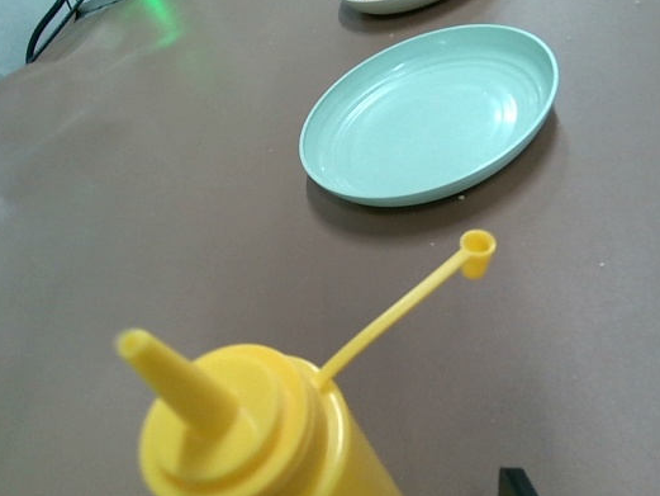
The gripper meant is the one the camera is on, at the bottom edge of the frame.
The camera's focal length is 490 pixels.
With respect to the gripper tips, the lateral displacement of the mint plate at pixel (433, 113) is 0.046 metres to the right.
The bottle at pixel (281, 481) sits 0.078 metres from the gripper's fingertips.
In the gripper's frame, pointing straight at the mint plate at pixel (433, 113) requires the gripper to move up.
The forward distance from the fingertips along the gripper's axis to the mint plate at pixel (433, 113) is 0.245 metres.
